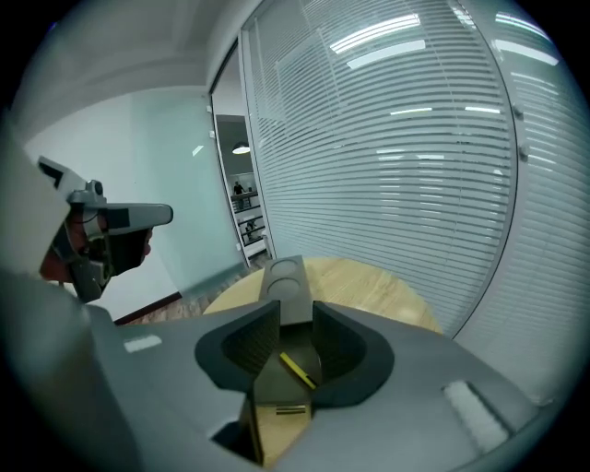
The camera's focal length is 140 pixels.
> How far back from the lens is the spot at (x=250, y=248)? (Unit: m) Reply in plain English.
Relative to the camera, the spot at (x=250, y=248) sits at a depth of 2.17 metres.
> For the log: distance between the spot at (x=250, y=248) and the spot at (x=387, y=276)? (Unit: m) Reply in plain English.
From the spot at (x=250, y=248) to the spot at (x=387, y=276) it is 2.07 metres.
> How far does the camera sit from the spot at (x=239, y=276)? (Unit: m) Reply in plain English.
The spot at (x=239, y=276) sits 1.72 metres from the camera.
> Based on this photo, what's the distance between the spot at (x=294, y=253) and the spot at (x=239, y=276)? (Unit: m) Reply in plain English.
Measured in 3D, the distance from the spot at (x=294, y=253) to the spot at (x=239, y=276) is 1.22 metres.
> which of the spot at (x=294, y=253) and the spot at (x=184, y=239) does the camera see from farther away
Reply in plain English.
Ranking the spot at (x=294, y=253) and the spot at (x=184, y=239) by depth, the farther comes out as the spot at (x=184, y=239).
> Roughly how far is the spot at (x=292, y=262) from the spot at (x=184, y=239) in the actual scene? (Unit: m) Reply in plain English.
A string stretched from the spot at (x=292, y=262) to the spot at (x=184, y=239) would measure 1.45 metres.
